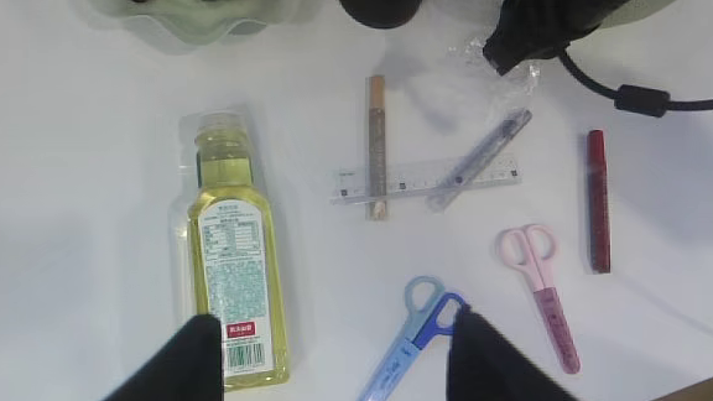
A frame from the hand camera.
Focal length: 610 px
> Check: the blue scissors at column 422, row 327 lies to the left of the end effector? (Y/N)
N
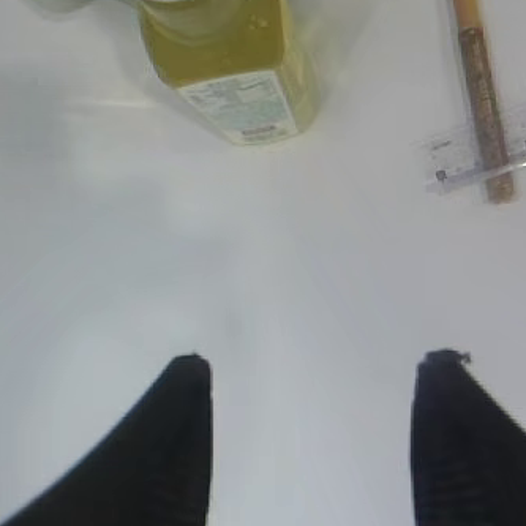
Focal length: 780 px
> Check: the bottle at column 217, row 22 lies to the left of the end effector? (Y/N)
Y
